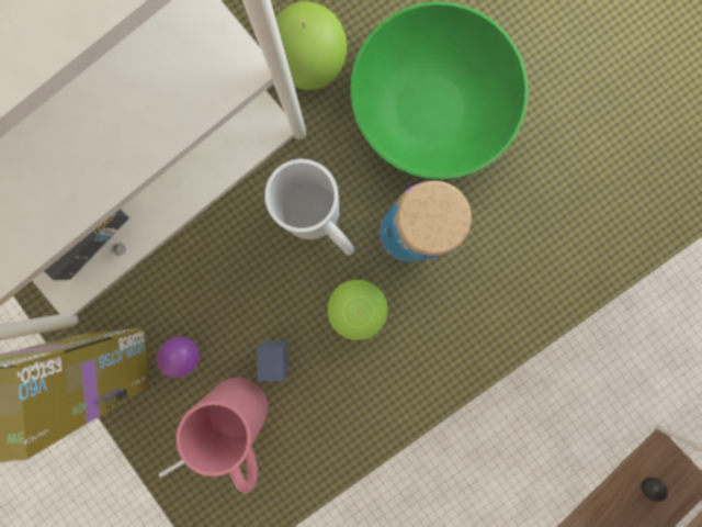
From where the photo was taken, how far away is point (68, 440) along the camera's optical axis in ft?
3.610

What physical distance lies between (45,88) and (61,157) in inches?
6.39

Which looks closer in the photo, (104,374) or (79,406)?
(79,406)

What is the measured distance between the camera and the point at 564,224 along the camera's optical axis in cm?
50.0

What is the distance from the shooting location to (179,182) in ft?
1.586

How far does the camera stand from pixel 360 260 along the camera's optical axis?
0.495 meters

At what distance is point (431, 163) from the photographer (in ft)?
1.570

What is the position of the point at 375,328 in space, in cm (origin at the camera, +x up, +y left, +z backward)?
(-6.7, -2.5, -44.6)

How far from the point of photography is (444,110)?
1.625 feet

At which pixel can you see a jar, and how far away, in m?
(426, 222), 0.346 m

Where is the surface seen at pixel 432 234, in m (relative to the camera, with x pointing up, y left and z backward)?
(0.023, -0.065, -0.346)

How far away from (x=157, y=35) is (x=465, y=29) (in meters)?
0.311

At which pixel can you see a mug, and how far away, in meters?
(224,432), 0.486 meters

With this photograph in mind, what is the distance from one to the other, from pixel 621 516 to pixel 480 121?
115.0cm

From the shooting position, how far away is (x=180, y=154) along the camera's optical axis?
0.344 metres

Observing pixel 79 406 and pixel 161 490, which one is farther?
pixel 161 490

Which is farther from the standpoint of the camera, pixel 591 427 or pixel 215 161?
pixel 591 427

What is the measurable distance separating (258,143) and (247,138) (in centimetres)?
1.3

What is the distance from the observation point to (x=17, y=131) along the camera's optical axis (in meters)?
0.340

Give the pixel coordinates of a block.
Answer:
(272, 360)
